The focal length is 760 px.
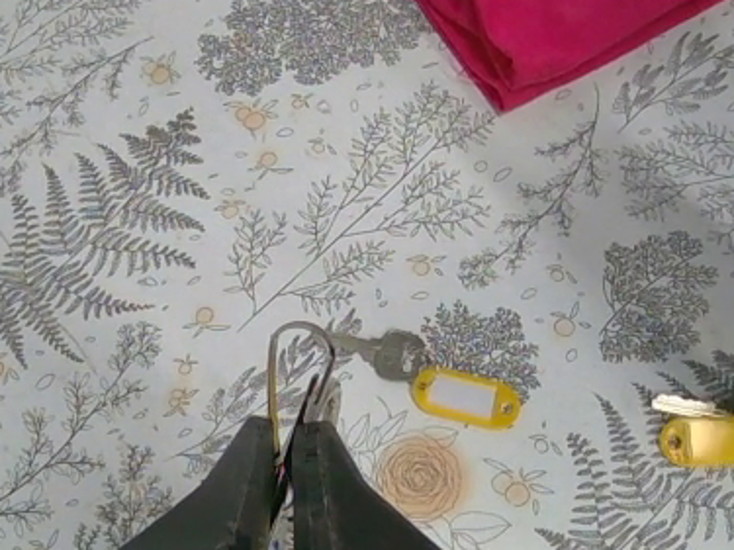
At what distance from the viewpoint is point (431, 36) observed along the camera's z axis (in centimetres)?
41.9

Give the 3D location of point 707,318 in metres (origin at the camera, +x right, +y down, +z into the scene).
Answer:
(0.157, 0.021, 0.366)

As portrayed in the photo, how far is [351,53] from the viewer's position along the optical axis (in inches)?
16.35

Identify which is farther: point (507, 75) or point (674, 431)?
point (507, 75)

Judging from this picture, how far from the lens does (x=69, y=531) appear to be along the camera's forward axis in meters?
0.326

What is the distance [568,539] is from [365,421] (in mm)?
102

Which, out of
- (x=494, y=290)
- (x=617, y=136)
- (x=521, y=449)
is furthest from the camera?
(x=617, y=136)

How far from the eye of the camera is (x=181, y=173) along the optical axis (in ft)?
1.280

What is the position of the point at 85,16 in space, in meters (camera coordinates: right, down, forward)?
(-0.157, -0.144, 0.424)

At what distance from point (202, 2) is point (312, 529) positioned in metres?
0.393

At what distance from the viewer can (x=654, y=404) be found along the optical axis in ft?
1.150

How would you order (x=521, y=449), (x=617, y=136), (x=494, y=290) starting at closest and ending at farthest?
(x=521, y=449) < (x=494, y=290) < (x=617, y=136)

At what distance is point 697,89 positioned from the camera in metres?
0.409

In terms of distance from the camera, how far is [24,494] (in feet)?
1.089

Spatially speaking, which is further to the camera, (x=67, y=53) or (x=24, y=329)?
(x=67, y=53)

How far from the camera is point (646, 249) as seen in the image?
37.8cm

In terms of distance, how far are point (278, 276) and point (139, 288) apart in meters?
0.069

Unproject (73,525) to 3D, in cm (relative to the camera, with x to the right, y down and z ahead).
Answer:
(-13.3, 11.4, 32.7)

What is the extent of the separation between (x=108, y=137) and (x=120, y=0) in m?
0.086

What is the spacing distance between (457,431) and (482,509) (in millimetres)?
36

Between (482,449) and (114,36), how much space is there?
0.294 metres

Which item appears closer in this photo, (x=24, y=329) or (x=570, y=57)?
(x=24, y=329)

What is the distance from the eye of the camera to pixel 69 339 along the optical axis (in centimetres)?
35.8
